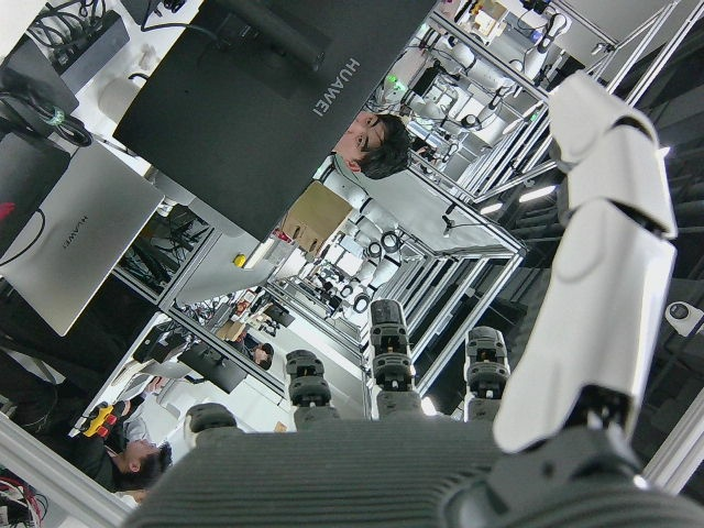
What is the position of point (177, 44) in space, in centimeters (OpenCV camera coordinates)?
(-28.9, -36.5, 83.5)

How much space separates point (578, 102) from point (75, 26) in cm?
85.8

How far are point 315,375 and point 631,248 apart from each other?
0.16 meters

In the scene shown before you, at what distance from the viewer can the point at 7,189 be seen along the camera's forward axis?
2.573ft

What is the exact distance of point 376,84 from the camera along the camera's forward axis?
807 mm

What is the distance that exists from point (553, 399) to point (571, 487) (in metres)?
0.01

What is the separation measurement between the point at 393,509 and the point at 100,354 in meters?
2.50

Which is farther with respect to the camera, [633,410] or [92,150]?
[92,150]

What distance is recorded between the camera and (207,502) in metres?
0.09

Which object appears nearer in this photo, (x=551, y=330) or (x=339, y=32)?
(x=551, y=330)

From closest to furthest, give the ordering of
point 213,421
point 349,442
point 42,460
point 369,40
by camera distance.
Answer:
point 349,442, point 213,421, point 42,460, point 369,40

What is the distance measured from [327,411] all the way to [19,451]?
542mm

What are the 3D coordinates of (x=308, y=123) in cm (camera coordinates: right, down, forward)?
(-7.0, -22.5, 80.2)

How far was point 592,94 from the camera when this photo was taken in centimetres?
11.6

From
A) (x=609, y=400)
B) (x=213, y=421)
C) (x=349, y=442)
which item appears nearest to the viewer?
(x=609, y=400)

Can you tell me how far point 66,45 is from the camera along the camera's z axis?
76.5 cm

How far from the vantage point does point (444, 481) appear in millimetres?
94

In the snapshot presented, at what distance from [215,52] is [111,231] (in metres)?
0.36

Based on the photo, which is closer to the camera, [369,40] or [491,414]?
[491,414]

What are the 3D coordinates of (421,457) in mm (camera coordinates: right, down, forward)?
(13, 37, 100)

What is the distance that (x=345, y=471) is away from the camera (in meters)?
0.10

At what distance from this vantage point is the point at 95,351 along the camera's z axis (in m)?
2.29

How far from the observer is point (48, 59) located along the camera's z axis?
2.358ft
